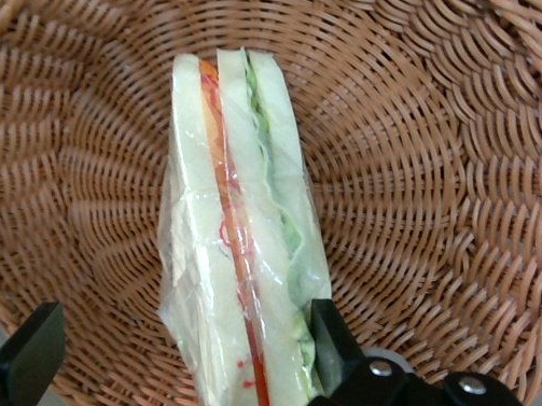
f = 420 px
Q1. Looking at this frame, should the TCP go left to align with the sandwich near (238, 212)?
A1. No.

